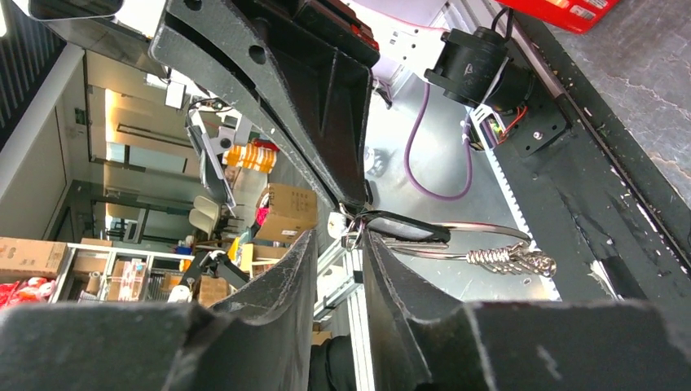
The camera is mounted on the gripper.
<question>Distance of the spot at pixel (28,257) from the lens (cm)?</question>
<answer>274.8 cm</answer>
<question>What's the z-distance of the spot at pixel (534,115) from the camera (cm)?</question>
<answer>46.0 cm</answer>
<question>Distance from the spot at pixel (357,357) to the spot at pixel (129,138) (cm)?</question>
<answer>495.3 cm</answer>
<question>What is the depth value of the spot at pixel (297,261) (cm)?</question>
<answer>10.4 cm</answer>
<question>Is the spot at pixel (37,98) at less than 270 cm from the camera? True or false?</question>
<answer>false</answer>
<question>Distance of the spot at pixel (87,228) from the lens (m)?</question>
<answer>4.645 m</answer>
